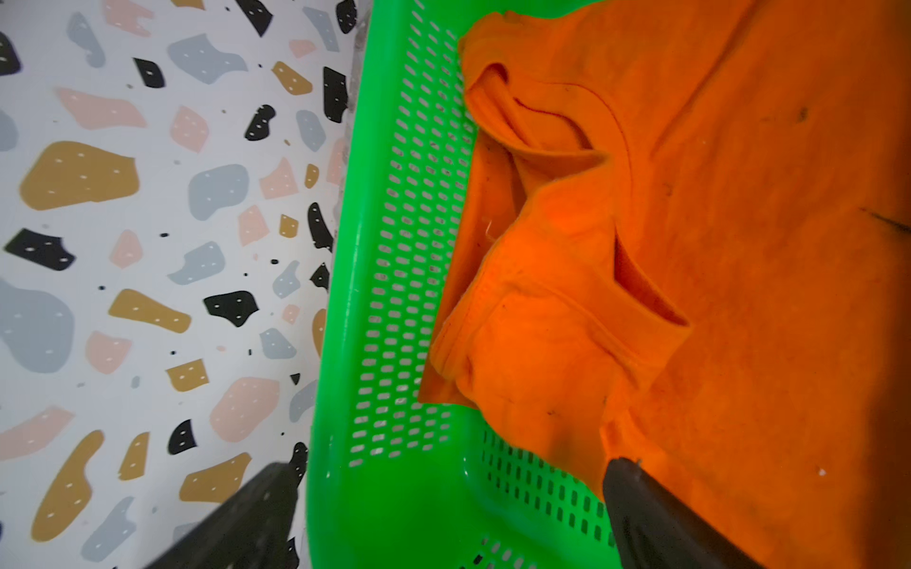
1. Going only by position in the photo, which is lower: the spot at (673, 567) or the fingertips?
The spot at (673, 567).
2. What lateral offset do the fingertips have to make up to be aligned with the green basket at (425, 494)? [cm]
Left by 1.5 centimetres.
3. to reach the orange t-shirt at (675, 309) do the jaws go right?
Yes.
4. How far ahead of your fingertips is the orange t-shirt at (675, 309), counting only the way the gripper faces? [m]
0.059 metres.
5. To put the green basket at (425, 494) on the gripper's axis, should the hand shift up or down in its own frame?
Down.
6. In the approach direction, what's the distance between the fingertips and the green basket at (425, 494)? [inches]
2.3 inches.
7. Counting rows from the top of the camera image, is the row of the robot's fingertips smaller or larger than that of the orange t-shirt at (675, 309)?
Larger.
